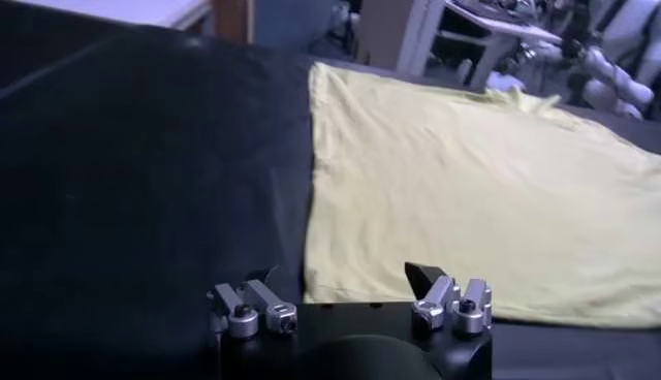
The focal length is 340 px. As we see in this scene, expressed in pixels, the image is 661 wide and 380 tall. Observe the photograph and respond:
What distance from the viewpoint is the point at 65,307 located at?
0.667 feet

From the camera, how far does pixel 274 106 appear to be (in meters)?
0.46

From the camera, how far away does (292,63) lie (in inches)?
23.15

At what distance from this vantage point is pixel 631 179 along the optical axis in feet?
1.61

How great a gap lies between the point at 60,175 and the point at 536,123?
67.1cm

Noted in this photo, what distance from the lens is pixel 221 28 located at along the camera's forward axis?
3.677 ft

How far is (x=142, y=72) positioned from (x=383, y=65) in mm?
1116

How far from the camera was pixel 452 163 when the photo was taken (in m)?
0.42

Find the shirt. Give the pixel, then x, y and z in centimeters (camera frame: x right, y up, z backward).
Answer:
[465, 186], at (15.5, 0.5, -39.0)

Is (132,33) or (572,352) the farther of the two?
(132,33)

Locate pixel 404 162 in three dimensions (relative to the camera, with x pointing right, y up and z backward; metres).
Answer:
(0.088, 0.034, -0.405)

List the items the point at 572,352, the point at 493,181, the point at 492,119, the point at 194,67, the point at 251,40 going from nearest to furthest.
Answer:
the point at 572,352 < the point at 493,181 < the point at 194,67 < the point at 492,119 < the point at 251,40

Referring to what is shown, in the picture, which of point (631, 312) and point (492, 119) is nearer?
point (631, 312)

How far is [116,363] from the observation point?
0.607 feet

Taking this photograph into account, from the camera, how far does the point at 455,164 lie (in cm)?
42.6

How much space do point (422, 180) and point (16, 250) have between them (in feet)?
1.17

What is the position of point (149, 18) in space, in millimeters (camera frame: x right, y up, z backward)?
(-368, 350, -681)

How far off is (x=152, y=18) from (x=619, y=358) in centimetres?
86.4
